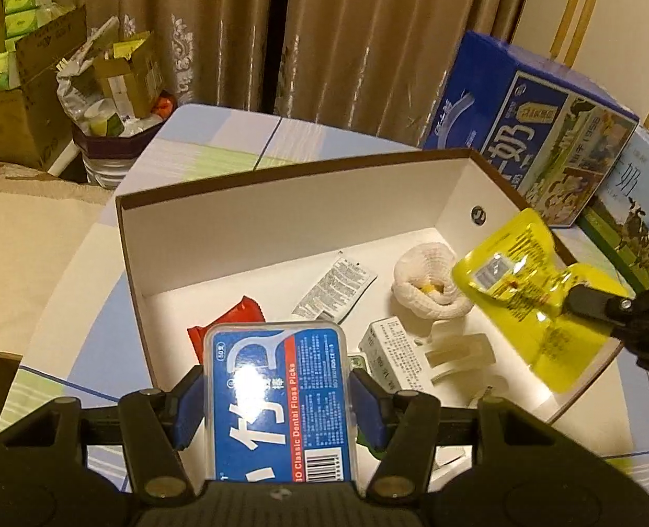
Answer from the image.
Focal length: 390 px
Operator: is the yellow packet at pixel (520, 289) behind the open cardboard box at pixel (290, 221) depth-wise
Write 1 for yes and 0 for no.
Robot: 0
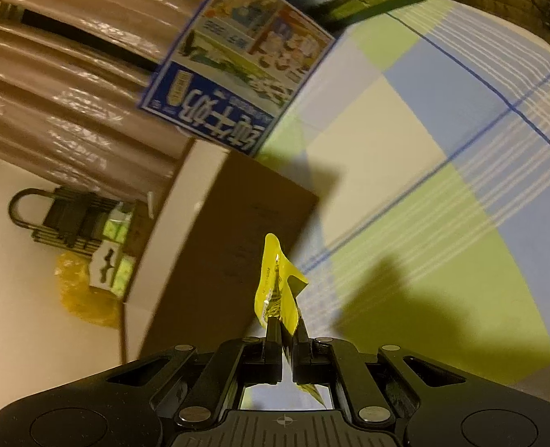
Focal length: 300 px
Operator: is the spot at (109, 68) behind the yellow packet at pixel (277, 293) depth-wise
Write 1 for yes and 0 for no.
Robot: 1
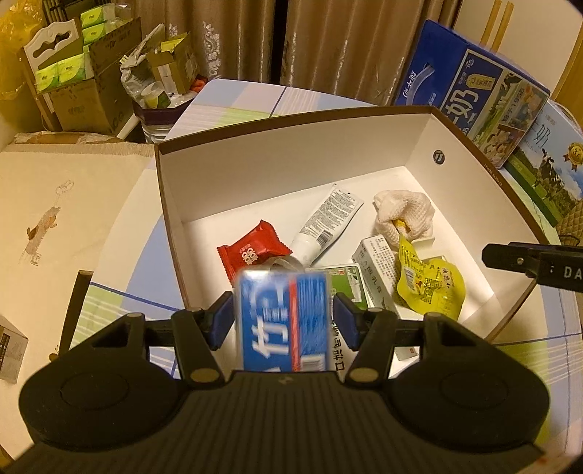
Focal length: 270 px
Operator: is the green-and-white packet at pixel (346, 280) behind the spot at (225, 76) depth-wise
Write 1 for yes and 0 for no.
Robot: 0
